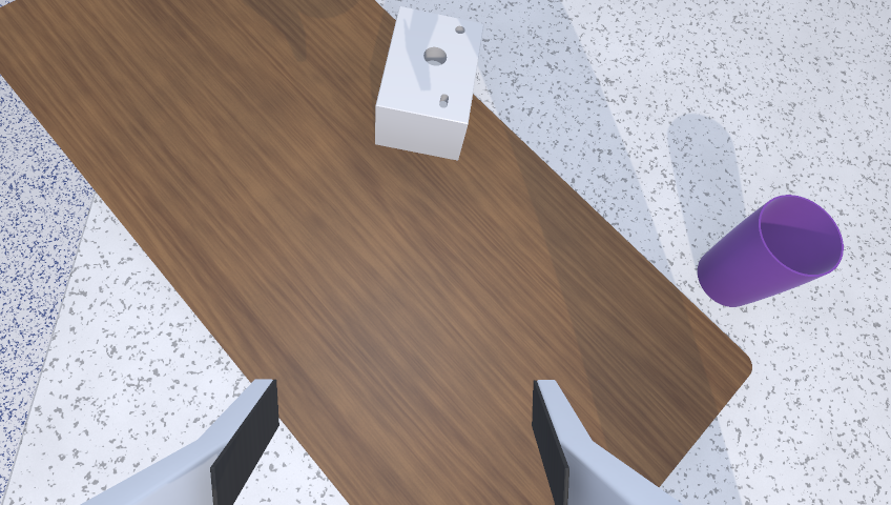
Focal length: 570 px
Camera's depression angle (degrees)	67°
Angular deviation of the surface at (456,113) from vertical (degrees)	90°
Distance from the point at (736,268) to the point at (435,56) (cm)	22 cm
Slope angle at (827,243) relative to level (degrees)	89°
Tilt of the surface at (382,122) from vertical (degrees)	0°
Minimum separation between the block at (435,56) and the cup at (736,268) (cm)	17 cm
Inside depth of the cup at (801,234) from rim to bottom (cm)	7 cm
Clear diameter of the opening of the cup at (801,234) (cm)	5 cm
